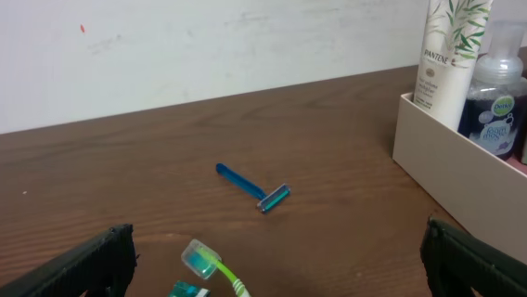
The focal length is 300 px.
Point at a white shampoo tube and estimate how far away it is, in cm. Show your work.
Pixel: (460, 1)
Edge pixels: (423, 40), (477, 56)
Apparent span = sqrt((477 - 423)**2 + (56 - 40)**2) = 56 px
Real span ~ 5.1 cm
Distance = focal length * real span / apparent span = 300 * 5.1 / 56 = 27.3 cm
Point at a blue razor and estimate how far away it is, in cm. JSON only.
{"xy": [268, 200], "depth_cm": 33.6}
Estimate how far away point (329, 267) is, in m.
0.269
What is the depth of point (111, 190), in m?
0.392
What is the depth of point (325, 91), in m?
0.591
